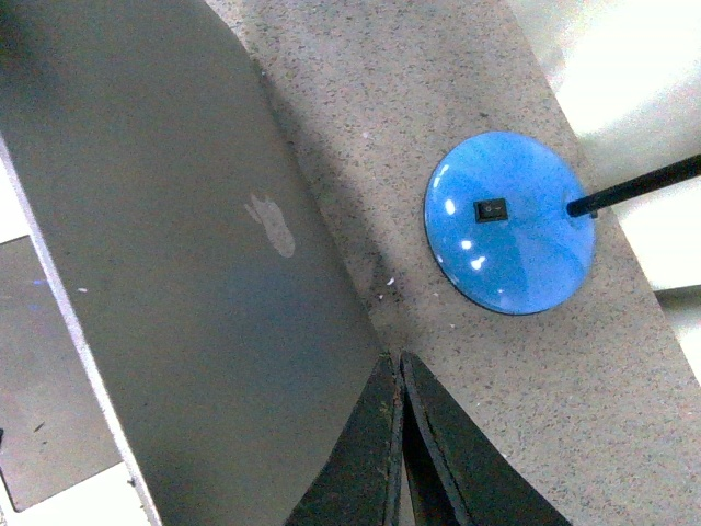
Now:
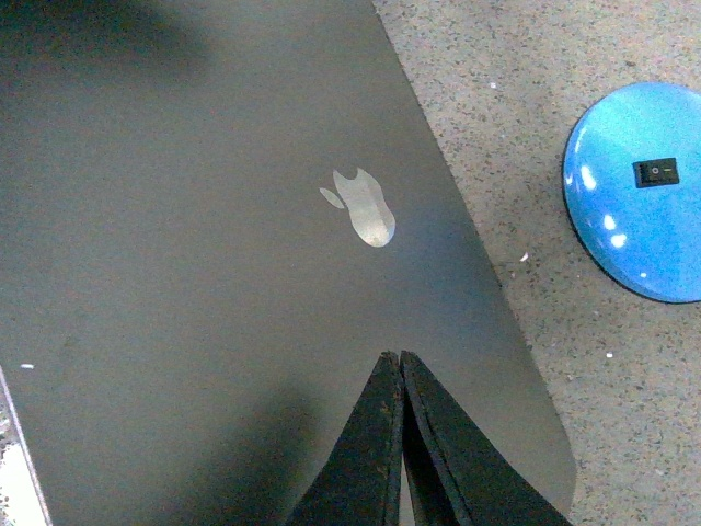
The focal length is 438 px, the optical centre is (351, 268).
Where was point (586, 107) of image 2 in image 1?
[446, 152]
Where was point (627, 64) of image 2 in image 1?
[480, 115]
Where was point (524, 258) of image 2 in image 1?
[390, 282]
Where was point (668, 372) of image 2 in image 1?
[512, 372]
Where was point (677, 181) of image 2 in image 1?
[506, 217]
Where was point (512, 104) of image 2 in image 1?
[381, 151]
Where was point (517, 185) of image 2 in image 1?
[385, 220]
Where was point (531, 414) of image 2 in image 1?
hidden
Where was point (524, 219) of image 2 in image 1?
[390, 249]
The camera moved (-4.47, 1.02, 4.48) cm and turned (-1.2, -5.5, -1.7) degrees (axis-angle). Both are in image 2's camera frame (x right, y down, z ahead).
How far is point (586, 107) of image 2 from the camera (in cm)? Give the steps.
Match in image 1: (446, 152)
Lens distortion: small
Without the rotation = (446, 152) rotated by (1.2, 5.5, 1.7) degrees = (495, 143)
Shift in x = 495 − 586 = -91 px
Pixels from centre = 495 − 351 = 144 px
Depth = (focal length × move right − pixels from centre × move ahead) ÷ shift = (438 × (-4.47) − 144 × 4.48) ÷ (-91) = (-1957.86 − 645.12) ÷ (-91) = -2602.98 ÷ (-91) = 28.6 cm
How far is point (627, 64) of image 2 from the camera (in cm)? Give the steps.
Match in image 1: (480, 115)
Lens distortion: small
Without the rotation = (480, 115) rotated by (1.2, 5.5, 1.7) degrees = (533, 104)
Shift in x = 533 − 627 = -94 px
Pixels from centre = 533 − 351 = 182 px
Depth = (focal length × move right − pixels from centre × move ahead) ÷ shift = (438 × (-4.47) − 182 × 4.48) ÷ (-94) = (-1957.86 − 815.36) ÷ (-94) = -2773.22 ÷ (-94) = 29.5 cm
